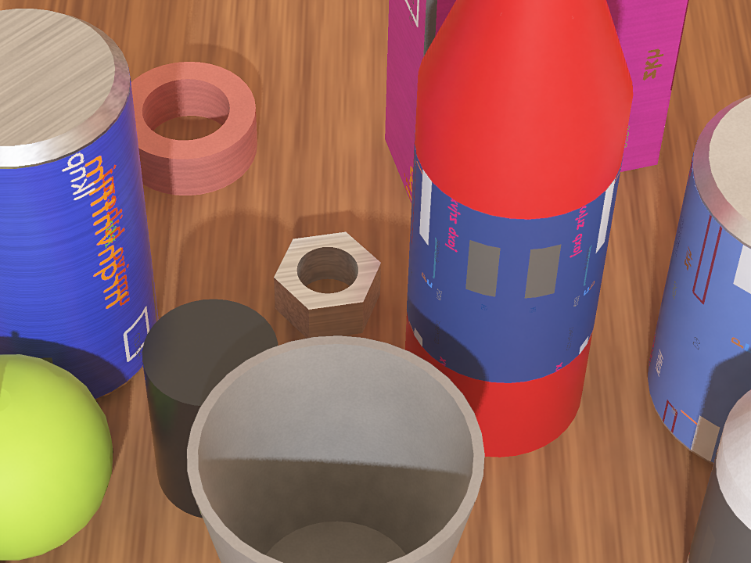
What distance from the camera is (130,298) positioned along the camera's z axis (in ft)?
1.908

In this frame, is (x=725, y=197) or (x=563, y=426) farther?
(x=563, y=426)

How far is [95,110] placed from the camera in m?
0.522

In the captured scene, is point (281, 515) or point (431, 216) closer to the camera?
point (431, 216)

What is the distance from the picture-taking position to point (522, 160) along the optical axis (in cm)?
49.0

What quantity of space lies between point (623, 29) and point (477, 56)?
0.154 meters

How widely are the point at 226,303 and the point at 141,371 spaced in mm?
71

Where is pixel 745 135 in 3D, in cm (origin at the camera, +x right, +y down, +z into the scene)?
(10.8, -4.3, 53.7)

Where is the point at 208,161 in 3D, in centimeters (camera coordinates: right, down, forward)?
(-6.0, -4.3, 65.7)

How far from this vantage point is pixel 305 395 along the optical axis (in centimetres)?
53.6

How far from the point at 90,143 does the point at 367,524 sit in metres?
0.148

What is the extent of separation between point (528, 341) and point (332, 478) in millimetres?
74

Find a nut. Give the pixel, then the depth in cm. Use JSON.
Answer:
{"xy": [327, 264], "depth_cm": 63.7}

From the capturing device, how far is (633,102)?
651 millimetres

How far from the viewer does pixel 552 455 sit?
59.6 cm

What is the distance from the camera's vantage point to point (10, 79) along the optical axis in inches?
20.87

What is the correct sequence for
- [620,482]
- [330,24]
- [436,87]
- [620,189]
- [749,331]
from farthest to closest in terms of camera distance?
[330,24]
[620,189]
[620,482]
[749,331]
[436,87]

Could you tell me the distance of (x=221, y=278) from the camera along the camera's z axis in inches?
25.30
